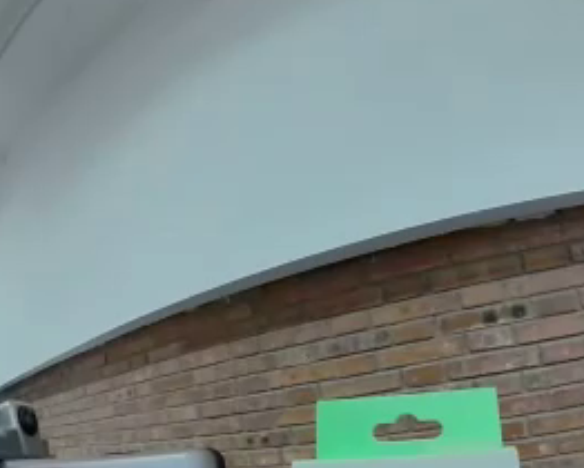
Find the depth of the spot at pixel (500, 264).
92.0 centimetres

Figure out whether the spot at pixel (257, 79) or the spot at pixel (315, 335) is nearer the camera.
The spot at pixel (315, 335)

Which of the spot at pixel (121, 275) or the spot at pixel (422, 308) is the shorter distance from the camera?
The spot at pixel (422, 308)

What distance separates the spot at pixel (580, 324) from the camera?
72.9 centimetres

